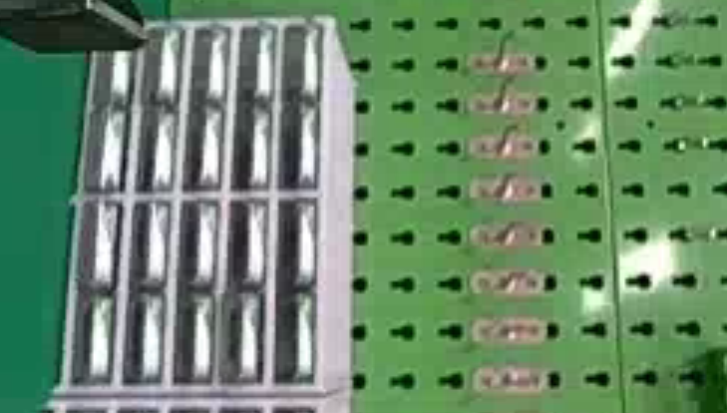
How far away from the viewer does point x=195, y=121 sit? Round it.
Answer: 23 inches
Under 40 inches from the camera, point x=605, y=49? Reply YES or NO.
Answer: YES
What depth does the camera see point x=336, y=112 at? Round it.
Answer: 25 inches
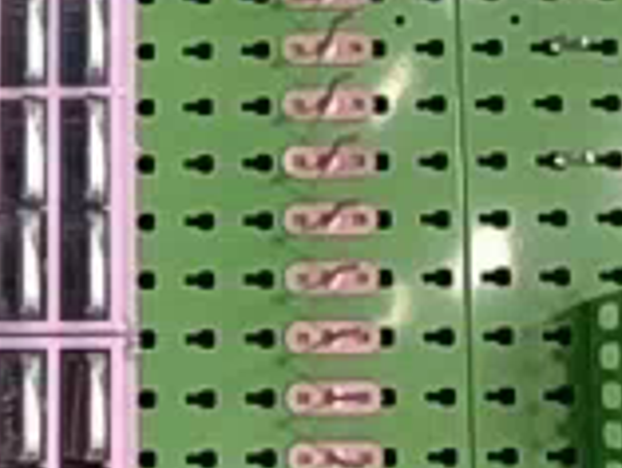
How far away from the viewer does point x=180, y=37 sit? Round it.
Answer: 30 inches
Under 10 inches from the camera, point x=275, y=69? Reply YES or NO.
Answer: NO
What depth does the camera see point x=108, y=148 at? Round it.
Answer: 23 inches
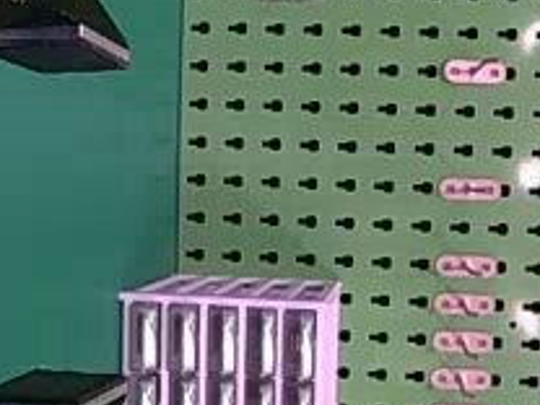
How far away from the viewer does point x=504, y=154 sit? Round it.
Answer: 28 inches
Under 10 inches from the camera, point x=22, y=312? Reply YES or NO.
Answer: NO
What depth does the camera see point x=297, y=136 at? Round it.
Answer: 29 inches
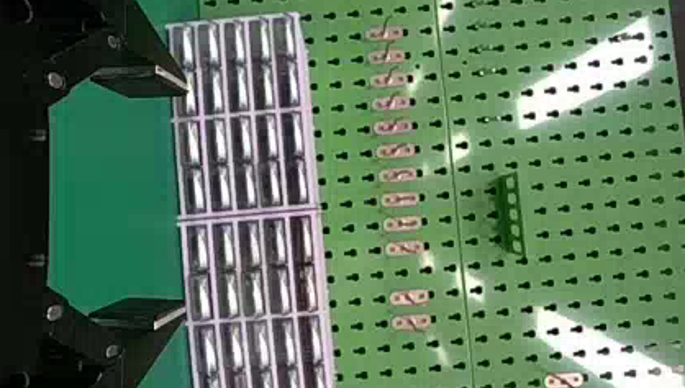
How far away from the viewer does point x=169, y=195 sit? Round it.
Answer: 22 inches
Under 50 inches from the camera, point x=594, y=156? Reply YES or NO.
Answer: YES
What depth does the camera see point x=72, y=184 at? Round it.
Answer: 14 inches
